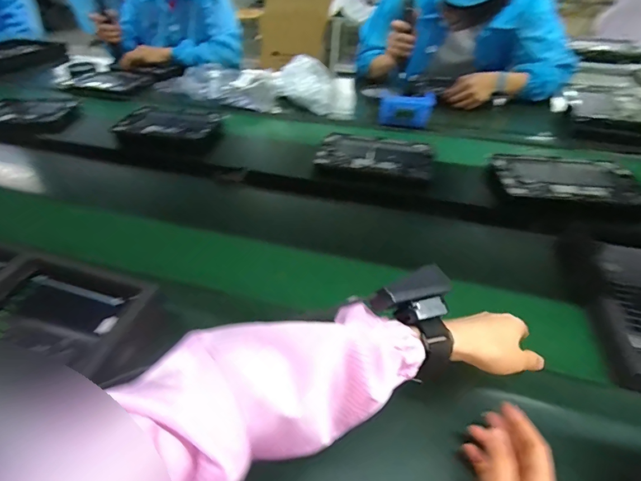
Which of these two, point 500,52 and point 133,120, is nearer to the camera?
point 133,120

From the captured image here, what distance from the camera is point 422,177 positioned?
0.800 meters

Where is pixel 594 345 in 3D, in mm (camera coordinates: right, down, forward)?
(347, 135, 518)

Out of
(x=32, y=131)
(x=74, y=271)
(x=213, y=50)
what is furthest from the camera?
(x=213, y=50)

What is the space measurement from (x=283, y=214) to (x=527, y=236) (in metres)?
0.508

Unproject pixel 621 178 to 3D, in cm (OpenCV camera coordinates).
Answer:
(61.0, -12.8, 83.8)

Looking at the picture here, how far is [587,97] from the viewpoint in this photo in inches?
45.62

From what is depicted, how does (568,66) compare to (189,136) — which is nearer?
(189,136)

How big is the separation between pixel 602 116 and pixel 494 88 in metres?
0.268

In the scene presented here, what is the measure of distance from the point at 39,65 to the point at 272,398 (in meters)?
1.848

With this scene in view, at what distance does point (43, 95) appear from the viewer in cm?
109.6

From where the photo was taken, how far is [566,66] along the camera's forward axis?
1199mm

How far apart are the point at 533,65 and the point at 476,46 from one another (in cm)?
17.1

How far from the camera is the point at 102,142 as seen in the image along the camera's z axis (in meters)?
0.922

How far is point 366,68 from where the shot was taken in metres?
1.275

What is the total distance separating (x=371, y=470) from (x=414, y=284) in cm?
21.8

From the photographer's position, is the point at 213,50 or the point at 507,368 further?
the point at 213,50

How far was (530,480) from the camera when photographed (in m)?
0.349

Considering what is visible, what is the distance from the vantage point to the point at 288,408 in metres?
0.254

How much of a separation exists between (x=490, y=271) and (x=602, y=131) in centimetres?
55.2

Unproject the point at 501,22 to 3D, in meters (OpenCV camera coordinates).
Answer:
(0.530, -0.648, 1.174)

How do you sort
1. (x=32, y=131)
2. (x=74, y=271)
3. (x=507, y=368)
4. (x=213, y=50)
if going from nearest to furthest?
(x=507, y=368)
(x=74, y=271)
(x=32, y=131)
(x=213, y=50)

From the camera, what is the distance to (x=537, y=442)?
1.231 feet
